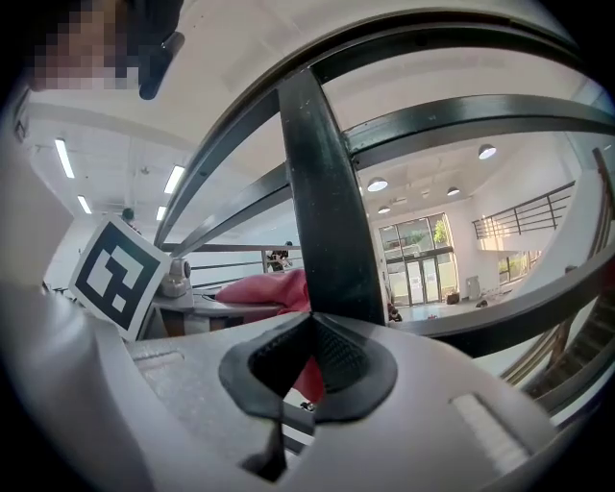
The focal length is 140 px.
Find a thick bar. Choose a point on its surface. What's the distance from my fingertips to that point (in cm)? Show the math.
Where the fingertips would meet: pixel (303, 311), depth ≈ 10.7 cm
Thick bar: pixel (332, 219), depth ≈ 10.3 cm
Ahead = object depth − fingertip depth = 10.3 − 10.7 = -0.4 cm
Right of the fingertips ≈ 2.1 cm
Down from the fingertips ≈ -7.0 cm
Straight-line distance = √(ahead² + right² + down²) = √((-0.4)² + 2.1² + (-7.0)²) = 7.3 cm
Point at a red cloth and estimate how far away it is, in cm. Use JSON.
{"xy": [286, 289], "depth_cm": 15.9}
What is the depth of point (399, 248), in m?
6.352
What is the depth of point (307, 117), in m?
0.113
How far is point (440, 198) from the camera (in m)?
4.989
